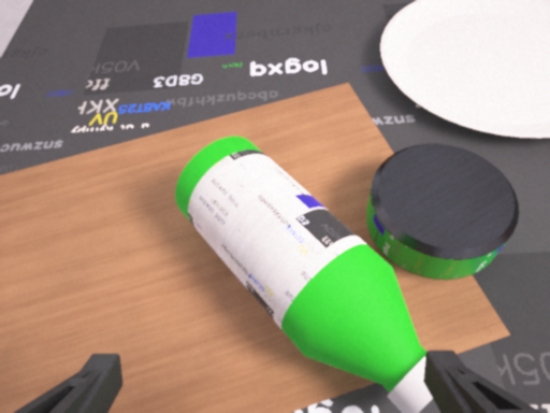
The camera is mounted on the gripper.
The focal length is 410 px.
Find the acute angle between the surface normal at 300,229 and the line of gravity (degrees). 3
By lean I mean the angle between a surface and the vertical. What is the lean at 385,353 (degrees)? 54
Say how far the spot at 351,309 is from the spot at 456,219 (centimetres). 9.3
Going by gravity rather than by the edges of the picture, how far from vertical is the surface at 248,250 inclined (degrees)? 45
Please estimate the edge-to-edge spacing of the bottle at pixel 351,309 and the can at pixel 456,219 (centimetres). 1.9
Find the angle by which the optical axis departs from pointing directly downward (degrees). 35
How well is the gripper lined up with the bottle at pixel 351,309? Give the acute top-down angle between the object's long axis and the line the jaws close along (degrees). 51
